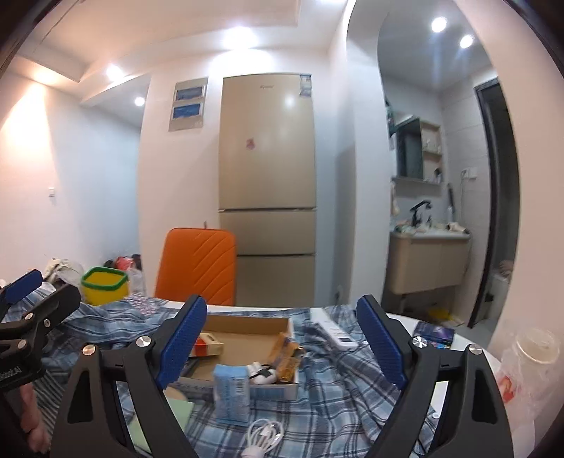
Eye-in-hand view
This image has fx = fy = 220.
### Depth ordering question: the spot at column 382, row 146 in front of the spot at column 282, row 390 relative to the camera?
No.

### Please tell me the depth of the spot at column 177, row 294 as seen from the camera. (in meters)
0.743

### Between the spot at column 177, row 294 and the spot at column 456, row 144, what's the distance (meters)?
2.423

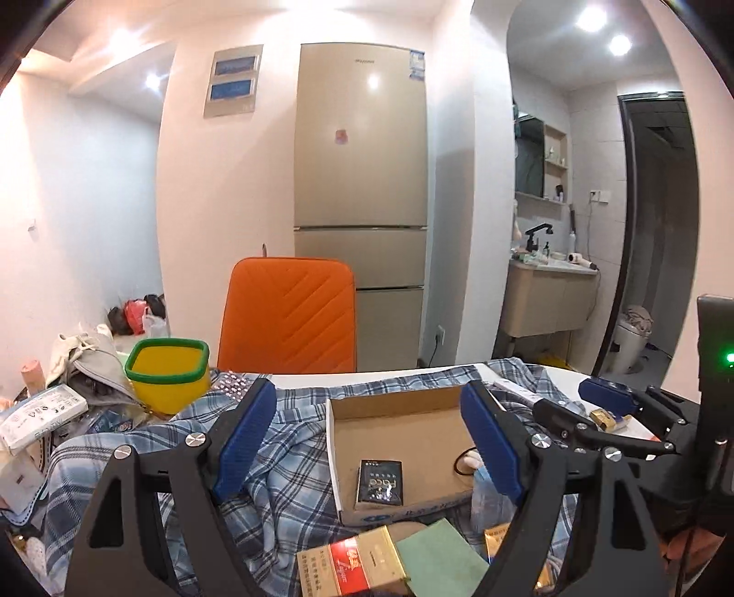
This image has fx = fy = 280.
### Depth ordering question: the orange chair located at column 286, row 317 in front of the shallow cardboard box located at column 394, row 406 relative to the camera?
No.

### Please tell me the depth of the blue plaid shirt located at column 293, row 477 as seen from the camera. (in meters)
0.286

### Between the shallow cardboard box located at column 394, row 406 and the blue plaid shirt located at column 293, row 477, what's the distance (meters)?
0.180

